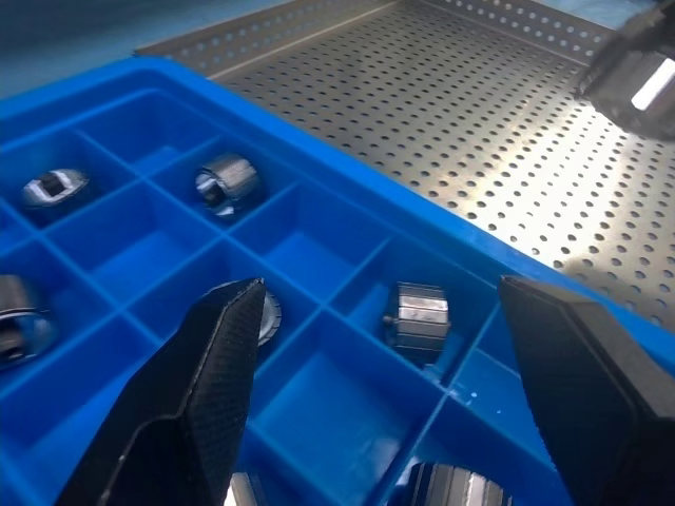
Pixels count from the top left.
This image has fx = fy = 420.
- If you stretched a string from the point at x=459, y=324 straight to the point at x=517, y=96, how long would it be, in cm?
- Close to 29.0 cm.
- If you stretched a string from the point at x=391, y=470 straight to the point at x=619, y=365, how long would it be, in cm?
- Close to 10.9 cm.
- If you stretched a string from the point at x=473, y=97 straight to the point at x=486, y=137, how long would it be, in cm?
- Close to 6.5 cm.
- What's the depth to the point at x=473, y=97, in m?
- Somewhere near 0.379 m.
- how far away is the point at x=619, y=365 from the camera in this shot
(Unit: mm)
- Maybe 65 mm.
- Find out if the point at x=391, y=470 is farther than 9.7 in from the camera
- Nope.
